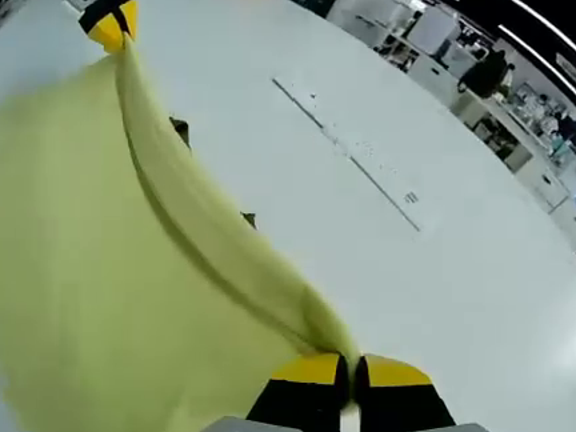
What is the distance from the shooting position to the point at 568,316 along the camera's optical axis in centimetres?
26.6

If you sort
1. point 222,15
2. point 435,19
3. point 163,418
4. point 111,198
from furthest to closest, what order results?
point 435,19
point 222,15
point 111,198
point 163,418

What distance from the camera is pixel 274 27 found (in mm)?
562

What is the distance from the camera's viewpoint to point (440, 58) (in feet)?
5.721

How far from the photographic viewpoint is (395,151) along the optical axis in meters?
0.354

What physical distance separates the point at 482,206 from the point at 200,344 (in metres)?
0.420

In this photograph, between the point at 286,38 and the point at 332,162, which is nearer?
the point at 332,162

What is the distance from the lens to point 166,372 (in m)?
0.104

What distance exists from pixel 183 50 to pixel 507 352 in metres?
0.547

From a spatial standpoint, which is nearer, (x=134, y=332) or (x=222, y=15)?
(x=134, y=332)

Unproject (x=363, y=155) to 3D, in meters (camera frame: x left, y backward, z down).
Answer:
(-0.086, -0.316, -0.071)

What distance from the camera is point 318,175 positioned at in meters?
0.262

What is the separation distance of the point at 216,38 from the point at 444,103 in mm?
1939

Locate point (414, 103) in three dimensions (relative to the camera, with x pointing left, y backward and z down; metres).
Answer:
(-0.270, -0.548, -0.256)

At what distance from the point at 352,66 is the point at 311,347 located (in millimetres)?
596

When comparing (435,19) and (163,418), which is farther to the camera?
(435,19)

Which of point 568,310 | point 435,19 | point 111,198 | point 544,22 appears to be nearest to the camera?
point 111,198

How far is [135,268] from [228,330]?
0.190ft

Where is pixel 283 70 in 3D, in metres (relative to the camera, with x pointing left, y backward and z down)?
(0.016, -0.398, -0.225)

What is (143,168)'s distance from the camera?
17.0cm

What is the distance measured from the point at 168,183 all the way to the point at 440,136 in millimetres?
501

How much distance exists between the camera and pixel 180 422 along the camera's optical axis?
0.091 meters

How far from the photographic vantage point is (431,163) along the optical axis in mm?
376
